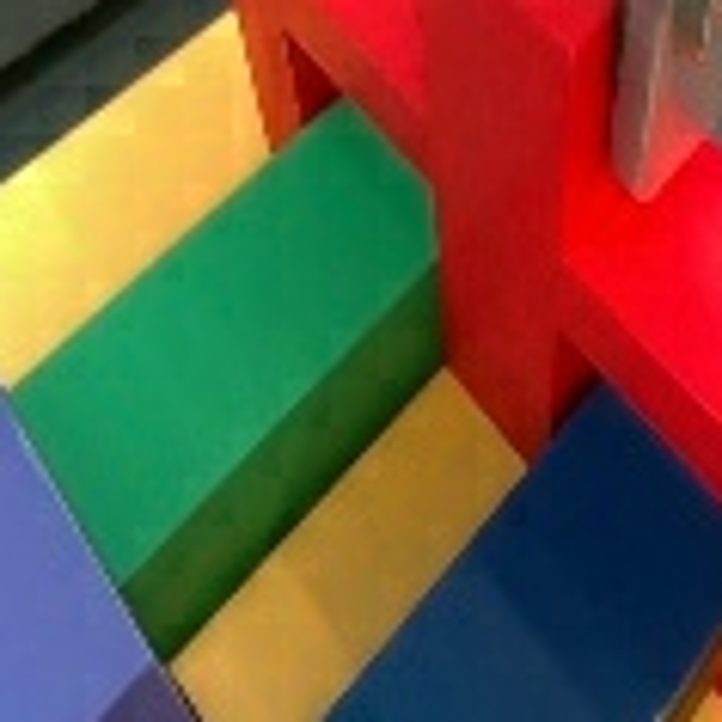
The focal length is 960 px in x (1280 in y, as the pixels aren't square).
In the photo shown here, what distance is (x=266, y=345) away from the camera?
0.590ft

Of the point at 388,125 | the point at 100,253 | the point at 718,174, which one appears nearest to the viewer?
the point at 718,174

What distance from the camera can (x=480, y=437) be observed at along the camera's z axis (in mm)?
200

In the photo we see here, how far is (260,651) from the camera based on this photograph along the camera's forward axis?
186 millimetres

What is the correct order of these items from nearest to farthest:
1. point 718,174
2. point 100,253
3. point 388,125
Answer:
point 718,174
point 388,125
point 100,253

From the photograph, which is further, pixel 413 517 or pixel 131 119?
pixel 131 119

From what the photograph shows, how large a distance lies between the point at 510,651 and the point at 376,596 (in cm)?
4.1

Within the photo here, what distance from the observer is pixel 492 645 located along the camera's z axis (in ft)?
0.504

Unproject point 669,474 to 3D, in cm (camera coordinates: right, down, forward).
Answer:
(5.3, 1.5, 16.2)

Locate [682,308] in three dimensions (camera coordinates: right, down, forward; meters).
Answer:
(0.047, -0.005, 0.135)

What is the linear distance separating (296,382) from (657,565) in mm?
67

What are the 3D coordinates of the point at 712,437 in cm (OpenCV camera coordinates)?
(4.9, 0.8, 13.0)

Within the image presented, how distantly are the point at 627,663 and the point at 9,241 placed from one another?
15.5cm

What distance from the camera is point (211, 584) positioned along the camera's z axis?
18.7 centimetres

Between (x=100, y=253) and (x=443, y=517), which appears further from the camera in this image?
(x=100, y=253)

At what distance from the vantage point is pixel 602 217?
0.140 meters

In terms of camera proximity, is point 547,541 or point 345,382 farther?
point 345,382

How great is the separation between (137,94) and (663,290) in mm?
152

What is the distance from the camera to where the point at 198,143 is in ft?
0.777

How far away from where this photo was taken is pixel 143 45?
1.072ft

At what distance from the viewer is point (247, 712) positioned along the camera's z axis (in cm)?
18.2

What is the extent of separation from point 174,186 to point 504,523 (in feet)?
0.362
